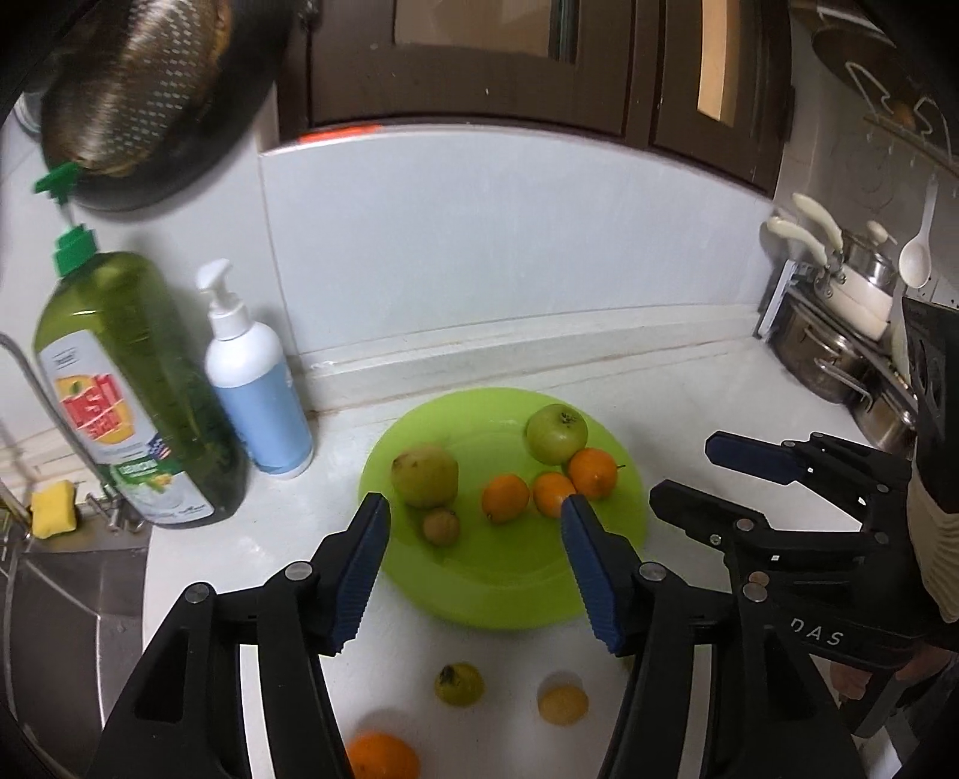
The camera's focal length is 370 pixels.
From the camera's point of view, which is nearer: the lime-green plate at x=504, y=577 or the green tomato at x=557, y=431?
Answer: lime-green plate
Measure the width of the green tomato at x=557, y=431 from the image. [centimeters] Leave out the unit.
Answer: 4.9
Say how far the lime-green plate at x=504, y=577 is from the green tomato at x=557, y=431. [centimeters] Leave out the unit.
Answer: 11.6
